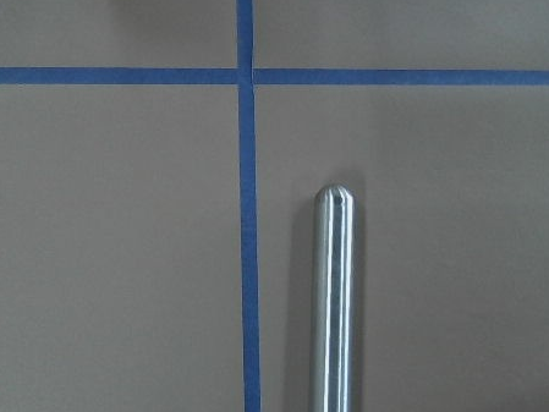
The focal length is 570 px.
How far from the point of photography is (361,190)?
35.4 centimetres

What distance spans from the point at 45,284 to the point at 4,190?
6.0 cm

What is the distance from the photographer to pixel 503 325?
36.8 cm

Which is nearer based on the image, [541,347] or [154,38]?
[154,38]

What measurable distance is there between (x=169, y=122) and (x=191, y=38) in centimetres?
5.2

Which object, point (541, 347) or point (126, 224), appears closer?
point (126, 224)

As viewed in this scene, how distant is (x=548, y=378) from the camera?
1.221 feet

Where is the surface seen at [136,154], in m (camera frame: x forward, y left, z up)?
(0.334, 0.082, 0.030)

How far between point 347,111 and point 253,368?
16.7 cm

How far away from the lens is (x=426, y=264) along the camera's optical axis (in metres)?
0.36

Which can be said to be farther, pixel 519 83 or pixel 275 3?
pixel 519 83

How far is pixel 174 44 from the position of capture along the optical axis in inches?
13.28

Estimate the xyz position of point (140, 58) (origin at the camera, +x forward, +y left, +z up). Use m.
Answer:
(0.334, 0.080, 0.088)

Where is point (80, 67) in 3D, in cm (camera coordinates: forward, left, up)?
(32.9, 11.4, 8.1)

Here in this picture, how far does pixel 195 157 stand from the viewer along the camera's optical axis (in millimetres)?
339

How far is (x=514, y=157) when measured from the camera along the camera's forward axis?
36.9 centimetres

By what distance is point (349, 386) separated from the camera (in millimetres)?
347

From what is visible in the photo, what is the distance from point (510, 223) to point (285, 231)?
14.5 centimetres

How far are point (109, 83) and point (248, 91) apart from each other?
0.08 meters

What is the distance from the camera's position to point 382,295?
1.170 feet

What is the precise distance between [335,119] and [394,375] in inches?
6.43
